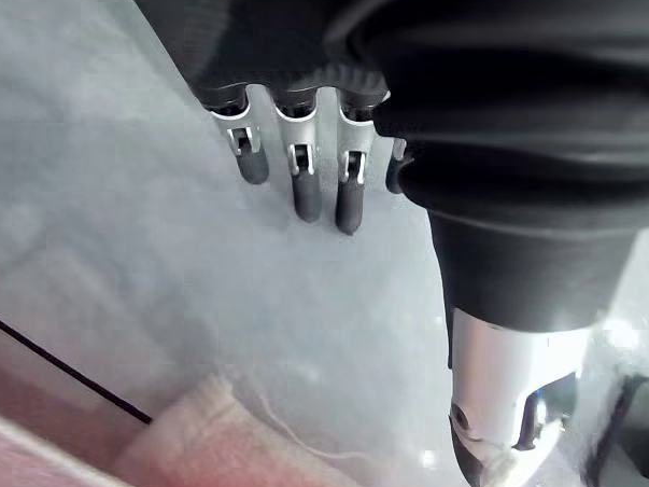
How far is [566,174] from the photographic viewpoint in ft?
0.17

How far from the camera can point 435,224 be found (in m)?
0.07

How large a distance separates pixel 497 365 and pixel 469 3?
2.69 inches

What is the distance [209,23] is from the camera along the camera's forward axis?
74 mm

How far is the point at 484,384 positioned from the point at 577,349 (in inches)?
0.81

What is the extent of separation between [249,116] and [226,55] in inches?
2.05

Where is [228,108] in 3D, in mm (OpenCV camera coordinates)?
(-35, -50, 124)

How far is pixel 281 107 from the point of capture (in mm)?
124

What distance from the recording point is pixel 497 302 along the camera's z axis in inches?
2.61

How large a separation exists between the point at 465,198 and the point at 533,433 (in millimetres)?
60

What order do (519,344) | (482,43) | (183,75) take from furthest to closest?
(183,75) → (519,344) → (482,43)

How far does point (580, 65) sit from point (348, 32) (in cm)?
3.8

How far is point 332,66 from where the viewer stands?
0.08 meters

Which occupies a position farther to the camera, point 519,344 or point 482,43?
point 519,344

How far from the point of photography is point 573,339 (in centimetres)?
6.6

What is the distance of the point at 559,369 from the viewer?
0.07 metres

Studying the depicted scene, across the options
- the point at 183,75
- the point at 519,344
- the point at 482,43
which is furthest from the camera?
the point at 183,75

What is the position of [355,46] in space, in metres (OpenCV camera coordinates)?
(0.006, -0.038, 0.064)

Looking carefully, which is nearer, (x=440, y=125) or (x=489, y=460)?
(x=440, y=125)

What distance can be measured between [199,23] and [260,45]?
0.045 ft

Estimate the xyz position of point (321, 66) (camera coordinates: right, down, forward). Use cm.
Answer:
(-0.1, -4.1, 7.7)

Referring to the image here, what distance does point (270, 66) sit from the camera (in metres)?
0.08
